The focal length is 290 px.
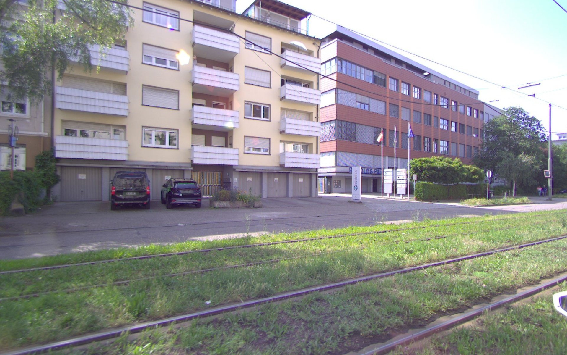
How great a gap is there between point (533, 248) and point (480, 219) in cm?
527

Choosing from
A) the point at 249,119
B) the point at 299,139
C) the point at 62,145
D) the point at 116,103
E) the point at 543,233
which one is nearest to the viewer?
the point at 543,233

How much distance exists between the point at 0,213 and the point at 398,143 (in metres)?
49.2

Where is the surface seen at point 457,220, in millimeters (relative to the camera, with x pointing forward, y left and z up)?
(10936, -6466, -1487)

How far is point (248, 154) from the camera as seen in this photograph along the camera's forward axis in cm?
2435

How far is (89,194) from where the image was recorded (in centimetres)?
1908

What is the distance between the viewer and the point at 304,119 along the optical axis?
84.9 ft

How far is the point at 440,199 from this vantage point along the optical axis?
26.5m

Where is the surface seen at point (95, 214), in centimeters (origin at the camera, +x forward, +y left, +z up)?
(1309, 854, -150)

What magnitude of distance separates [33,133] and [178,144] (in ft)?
27.1

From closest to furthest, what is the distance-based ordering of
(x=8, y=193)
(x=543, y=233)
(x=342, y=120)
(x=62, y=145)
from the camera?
(x=543, y=233)
(x=8, y=193)
(x=62, y=145)
(x=342, y=120)

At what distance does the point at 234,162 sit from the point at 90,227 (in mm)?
13824

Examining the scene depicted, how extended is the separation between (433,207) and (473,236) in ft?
40.2

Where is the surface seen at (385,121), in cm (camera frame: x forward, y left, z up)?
(4720, -1618, 903)

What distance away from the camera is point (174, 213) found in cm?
1423

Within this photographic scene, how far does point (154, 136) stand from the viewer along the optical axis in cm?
2586

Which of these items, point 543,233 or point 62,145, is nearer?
point 543,233

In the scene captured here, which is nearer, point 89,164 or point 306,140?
point 89,164

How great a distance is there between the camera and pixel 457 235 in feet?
25.7

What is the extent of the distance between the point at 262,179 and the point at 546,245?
20.0 meters

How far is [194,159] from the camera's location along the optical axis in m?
21.1

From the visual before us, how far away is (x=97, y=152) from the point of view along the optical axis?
59.6ft

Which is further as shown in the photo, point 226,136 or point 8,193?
point 226,136
